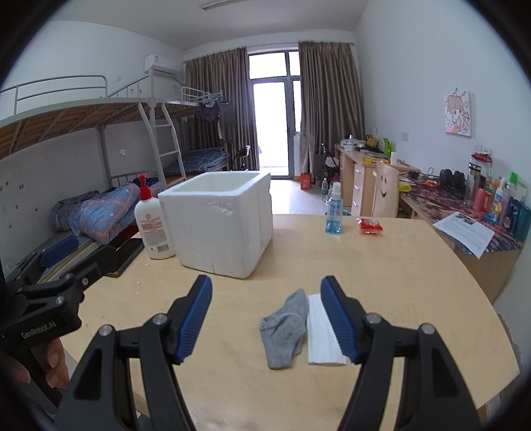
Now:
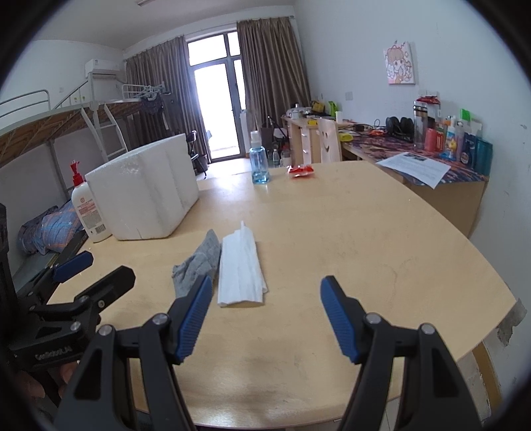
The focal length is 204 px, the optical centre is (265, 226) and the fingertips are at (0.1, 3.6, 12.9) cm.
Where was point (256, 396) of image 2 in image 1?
out of view
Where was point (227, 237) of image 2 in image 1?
[313, 296]
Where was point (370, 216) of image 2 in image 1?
[430, 288]
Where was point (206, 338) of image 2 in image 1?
[296, 390]
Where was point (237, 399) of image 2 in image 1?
out of view
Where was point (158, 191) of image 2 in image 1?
[247, 234]
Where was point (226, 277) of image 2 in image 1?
[316, 338]
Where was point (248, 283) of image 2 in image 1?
[338, 347]
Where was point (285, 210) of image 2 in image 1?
[360, 271]
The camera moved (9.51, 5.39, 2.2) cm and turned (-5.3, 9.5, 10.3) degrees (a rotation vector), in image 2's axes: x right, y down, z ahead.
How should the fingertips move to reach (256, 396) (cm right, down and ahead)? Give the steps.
In image 1: out of view, so can't triangulate
Depth: about 12.3 cm
Right of the camera: about -0.7 cm
Down from the camera: about 14.0 cm
From the fingertips = (right, down, depth) - fingertips = (-0.7, 14.0, 12.3) - (0.1, 3.6, 12.9) = (-0.8, 10.4, -0.6) cm
If I closed now, would that point be between the fingertips? no
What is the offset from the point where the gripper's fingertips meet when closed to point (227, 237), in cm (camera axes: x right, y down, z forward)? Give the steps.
In image 1: (313, 296)
Lens distortion: too large to triangulate
Depth: about 29.2 cm
Right of the camera = (x - centre x) * depth / focal length = (227 - 265) * 29.2 / 204 = -5.4 cm
Down from the camera = (y - centre y) * depth / focal length = (237 - 226) * 29.2 / 204 = 1.6 cm
From the fingertips = (right, down, depth) - fingertips = (-5.4, 1.6, 29.2) - (0.1, 3.6, 12.9) = (-5.5, -2.0, 16.3) cm
If I closed now, would that point be between the fingertips? no
